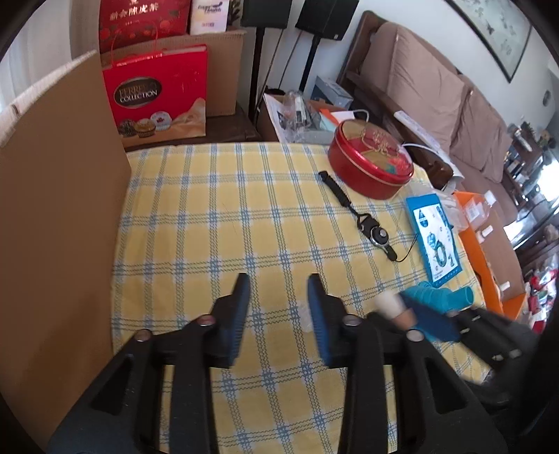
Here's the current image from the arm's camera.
Between the point at (378, 263) and the point at (224, 249), what's the distance? (in inches) No need to be exact. Spell it out. -> six inches
How far off is the point at (209, 131) from the point at (360, 186)? (in inches) No need to be exact. Spell it out. -> eighteen inches
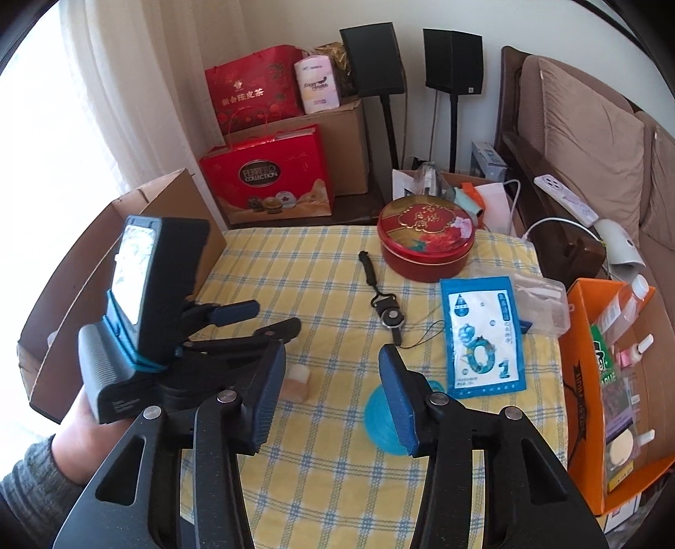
Between the point at (246, 481) and the point at (481, 136), what's the distance? (in inches) No need to be exact. Spell it out. -> forty-seven inches
How far off is the point at (387, 311) from the point at (210, 372)? (in inches) No need to be exact. Spell it out. -> seven inches
